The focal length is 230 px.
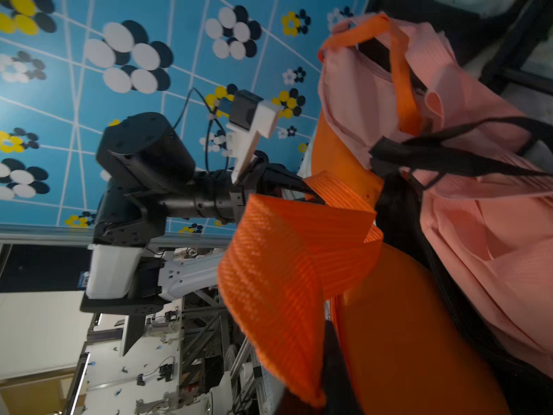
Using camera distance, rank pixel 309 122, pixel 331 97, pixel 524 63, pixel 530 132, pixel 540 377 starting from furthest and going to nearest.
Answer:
pixel 309 122
pixel 331 97
pixel 524 63
pixel 530 132
pixel 540 377

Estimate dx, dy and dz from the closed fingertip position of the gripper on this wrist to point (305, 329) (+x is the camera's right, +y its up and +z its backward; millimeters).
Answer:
(-4, 12, 20)

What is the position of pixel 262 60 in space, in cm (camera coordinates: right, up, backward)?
(-3.0, 34.1, -57.7)

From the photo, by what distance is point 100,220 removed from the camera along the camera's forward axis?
11.89 inches

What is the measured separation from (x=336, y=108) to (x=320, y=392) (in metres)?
0.426

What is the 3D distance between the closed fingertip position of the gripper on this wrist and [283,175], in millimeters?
211

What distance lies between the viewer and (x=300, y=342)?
0.072m

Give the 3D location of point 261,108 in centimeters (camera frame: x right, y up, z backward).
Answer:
(-1.3, 9.4, -23.6)

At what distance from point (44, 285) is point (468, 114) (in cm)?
105.6

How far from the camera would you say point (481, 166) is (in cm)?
19.8

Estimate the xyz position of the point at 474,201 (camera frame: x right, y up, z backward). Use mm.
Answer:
(212, 6, -222)

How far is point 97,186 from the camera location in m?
0.674

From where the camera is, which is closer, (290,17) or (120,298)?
(120,298)

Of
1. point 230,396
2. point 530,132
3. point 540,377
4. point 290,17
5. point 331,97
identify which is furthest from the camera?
point 230,396

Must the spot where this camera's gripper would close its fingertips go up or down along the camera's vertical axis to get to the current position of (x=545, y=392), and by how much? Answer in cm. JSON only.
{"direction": "down", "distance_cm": 9.3}

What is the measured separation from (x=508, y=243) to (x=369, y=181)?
0.661 feet

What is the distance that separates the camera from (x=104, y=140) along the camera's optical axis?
0.825ft

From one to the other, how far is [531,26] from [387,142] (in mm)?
190

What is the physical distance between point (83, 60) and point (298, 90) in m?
0.463

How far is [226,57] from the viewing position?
1.834 feet

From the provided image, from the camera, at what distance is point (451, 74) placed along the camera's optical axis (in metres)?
0.207

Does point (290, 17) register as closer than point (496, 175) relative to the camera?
No

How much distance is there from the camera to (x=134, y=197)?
0.950 ft

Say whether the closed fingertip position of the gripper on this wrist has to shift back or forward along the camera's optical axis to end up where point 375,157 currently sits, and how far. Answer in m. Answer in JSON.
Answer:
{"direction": "forward", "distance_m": 0.167}

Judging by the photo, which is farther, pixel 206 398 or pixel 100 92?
pixel 206 398

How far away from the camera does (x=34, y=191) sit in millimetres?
647

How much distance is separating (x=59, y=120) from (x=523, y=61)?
814 mm
